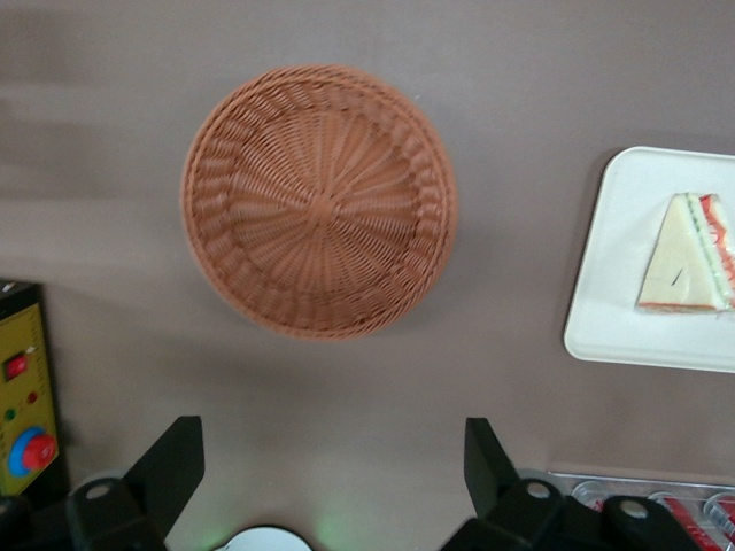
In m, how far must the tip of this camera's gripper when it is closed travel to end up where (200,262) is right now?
0.38

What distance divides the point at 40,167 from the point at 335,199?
0.35 metres

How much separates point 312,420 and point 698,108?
1.965ft

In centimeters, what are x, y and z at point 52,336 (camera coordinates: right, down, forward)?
(-41.8, 7.3, 58.1)

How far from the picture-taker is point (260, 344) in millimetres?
582

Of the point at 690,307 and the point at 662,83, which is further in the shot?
the point at 690,307

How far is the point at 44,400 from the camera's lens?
57.6 centimetres

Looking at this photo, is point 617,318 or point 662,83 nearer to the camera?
point 662,83

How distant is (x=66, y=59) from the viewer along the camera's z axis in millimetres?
479

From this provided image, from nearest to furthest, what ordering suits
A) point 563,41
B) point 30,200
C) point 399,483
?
point 563,41 < point 30,200 < point 399,483

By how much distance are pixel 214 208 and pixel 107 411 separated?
1.134ft

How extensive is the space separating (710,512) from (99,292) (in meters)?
0.87

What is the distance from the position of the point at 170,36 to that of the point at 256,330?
34.7cm

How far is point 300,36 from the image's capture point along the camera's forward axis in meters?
0.47

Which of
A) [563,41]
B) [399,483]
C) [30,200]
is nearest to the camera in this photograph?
[563,41]

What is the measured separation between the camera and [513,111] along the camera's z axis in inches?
19.33

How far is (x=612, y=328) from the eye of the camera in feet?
1.86

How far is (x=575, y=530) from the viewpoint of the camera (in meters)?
0.10

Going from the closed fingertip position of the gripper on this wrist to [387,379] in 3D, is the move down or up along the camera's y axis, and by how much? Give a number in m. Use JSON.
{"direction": "down", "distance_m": 0.078}

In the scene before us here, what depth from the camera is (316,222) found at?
51.9cm

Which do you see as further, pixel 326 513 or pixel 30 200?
pixel 326 513

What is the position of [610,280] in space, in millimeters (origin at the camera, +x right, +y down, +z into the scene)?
(296, -1, 547)

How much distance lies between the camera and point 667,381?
592 millimetres

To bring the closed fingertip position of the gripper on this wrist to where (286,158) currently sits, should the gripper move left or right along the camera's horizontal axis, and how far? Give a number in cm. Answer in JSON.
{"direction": "left", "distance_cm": 8.2}

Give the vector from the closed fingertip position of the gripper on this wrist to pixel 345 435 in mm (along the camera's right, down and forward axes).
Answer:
(-24, 164, 460)

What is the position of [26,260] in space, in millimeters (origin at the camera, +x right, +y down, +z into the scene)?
(-427, -27, 550)

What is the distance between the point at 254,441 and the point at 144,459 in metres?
0.55
